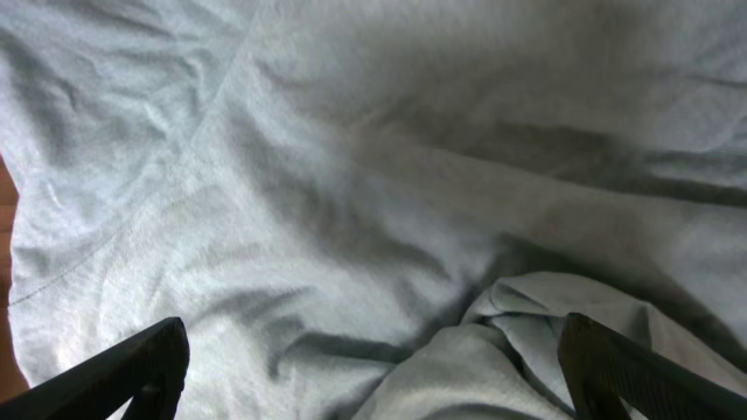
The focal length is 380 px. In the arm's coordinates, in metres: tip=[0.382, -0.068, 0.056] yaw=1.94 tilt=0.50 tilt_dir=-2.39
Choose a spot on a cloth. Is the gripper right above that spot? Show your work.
Cloth: pixel (299, 163)
Spot straight below the gripper: (402, 296)
Gap right in the picture ~ -0.047 m
Gap up in the picture ~ 0.057 m
Picture right, in the arm's axes = (cos(yaw), sin(yaw)) = (cos(1.94), sin(1.94)) = (-0.361, 0.933)
Picture up, in the arm's axes = (-sin(yaw), cos(yaw)) = (-0.933, -0.361)
Move = gap right * picture right + gap up * picture up = -0.047 * (-0.361, 0.933) + 0.057 * (-0.933, -0.361) = (-0.036, -0.064) m
New position = tip + move = (0.382, -0.068) + (-0.036, -0.064) = (0.346, -0.132) m
Distance to move = sqrt((-0.036)**2 + (-0.064)**2) = 0.073 m
Lined up (within 0.02 m)? 0.073 >= 0.02, so no
